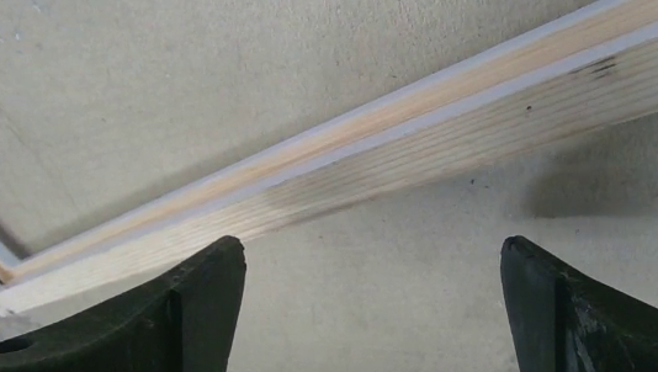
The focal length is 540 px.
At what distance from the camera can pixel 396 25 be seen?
137mm

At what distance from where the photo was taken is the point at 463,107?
0.140 meters

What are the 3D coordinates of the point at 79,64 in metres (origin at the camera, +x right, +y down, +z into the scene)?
(-0.088, -0.043, 0.198)

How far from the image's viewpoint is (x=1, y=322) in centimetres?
39.8

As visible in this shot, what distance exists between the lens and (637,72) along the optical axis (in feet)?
0.379

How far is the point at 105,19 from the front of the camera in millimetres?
179

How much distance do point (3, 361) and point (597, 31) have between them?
0.405ft

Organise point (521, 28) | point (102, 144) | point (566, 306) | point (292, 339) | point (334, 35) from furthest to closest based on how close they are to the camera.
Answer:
point (292, 339)
point (102, 144)
point (334, 35)
point (521, 28)
point (566, 306)

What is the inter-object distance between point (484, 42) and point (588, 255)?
2.81 inches

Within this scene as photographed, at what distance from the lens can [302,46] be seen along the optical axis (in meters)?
0.153

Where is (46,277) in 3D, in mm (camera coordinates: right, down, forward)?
(-130, 43, 259)

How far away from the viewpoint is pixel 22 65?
8.35 inches

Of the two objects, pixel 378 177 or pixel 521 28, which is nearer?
pixel 521 28

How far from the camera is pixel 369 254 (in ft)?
0.630

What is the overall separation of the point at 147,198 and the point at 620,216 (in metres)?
0.179

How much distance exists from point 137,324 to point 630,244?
0.421ft

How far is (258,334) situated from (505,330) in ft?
0.401

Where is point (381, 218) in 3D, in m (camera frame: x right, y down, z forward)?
(0.018, 0.011, 0.179)

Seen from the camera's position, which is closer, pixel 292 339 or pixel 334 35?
pixel 334 35

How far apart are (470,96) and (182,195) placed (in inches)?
4.71

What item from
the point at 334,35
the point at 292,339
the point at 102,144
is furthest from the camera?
the point at 292,339

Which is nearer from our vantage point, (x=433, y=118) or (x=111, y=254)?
(x=433, y=118)

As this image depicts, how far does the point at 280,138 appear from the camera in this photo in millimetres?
177
